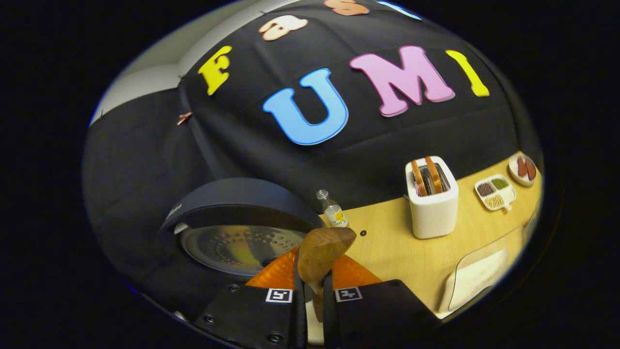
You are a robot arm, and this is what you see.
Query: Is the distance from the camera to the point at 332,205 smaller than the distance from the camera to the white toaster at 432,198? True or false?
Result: false
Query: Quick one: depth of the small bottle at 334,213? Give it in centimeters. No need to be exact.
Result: 51 centimeters
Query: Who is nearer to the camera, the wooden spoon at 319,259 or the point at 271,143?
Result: the wooden spoon at 319,259
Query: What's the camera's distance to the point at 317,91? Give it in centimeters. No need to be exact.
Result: 53 centimeters
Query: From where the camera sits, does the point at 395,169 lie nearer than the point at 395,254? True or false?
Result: false
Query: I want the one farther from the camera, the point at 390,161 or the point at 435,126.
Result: the point at 390,161
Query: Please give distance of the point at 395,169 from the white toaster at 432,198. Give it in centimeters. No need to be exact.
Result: 36 centimeters
